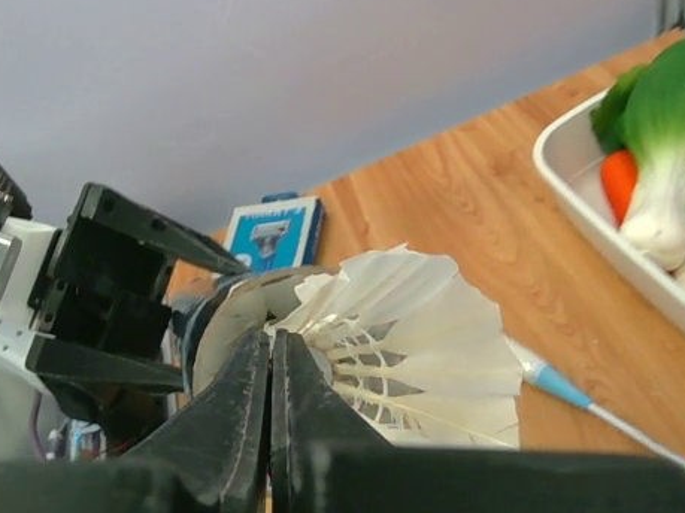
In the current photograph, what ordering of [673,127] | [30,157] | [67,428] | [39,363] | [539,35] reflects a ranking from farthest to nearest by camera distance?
[539,35] → [30,157] → [67,428] → [673,127] → [39,363]

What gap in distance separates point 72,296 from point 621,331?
0.456 metres

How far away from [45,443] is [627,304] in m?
0.612

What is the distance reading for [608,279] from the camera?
2.034 ft

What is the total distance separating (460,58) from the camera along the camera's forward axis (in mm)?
837

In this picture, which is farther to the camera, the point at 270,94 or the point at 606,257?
the point at 270,94

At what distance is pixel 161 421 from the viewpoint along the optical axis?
0.643 metres

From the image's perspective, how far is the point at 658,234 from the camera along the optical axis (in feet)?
1.758

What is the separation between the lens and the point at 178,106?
30.58 inches

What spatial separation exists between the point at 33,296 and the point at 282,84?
513mm

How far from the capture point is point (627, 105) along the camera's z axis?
25.92 inches

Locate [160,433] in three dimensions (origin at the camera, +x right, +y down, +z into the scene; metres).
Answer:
(-0.025, 0.024, 0.086)

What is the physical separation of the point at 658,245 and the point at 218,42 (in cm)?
50.5

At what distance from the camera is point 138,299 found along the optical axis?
0.400 m

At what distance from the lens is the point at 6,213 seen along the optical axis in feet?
1.061

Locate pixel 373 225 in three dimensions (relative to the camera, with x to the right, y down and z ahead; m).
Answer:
(0.034, -0.036, 0.763)

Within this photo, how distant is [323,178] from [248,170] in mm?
107

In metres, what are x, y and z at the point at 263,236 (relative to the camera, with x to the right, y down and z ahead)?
(-0.096, -0.024, 0.762)

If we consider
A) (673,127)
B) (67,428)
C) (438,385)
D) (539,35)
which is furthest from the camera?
(539,35)

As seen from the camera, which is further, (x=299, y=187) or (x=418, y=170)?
(x=299, y=187)

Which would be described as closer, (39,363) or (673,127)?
(39,363)

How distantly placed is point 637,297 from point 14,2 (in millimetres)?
684

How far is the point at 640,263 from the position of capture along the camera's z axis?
20.68 inches
